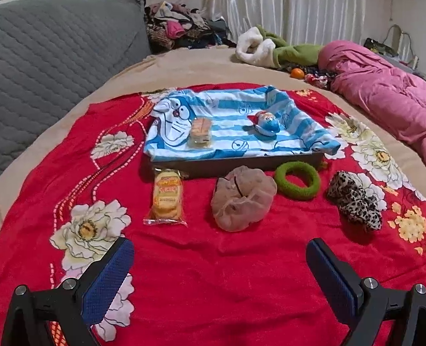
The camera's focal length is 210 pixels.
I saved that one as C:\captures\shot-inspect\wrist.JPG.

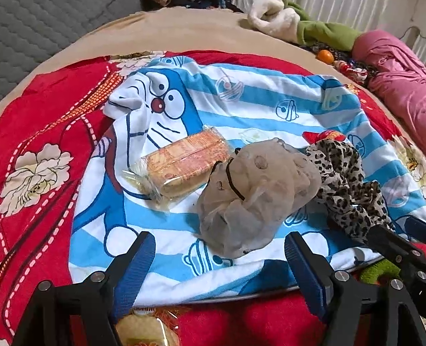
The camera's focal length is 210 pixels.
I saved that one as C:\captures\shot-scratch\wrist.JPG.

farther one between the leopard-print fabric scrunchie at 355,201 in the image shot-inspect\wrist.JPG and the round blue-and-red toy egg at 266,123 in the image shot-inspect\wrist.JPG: round blue-and-red toy egg
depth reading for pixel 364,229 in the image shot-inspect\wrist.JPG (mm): 226
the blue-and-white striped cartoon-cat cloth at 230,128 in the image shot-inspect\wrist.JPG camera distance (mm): 440
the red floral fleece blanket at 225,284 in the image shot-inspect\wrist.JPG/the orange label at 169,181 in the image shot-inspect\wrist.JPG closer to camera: red floral fleece blanket
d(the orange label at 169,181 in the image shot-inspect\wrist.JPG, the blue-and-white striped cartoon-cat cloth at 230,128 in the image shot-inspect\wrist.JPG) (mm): 212
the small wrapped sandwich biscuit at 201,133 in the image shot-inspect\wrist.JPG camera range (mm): 380
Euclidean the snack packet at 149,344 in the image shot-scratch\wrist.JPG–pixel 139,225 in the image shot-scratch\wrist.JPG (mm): 85
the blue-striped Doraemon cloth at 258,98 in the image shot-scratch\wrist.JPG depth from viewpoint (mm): 250
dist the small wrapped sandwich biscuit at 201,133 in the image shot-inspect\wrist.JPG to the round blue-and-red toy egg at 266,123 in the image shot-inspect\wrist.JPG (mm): 131
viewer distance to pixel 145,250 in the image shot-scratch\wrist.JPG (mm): 97
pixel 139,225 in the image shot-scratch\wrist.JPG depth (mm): 141
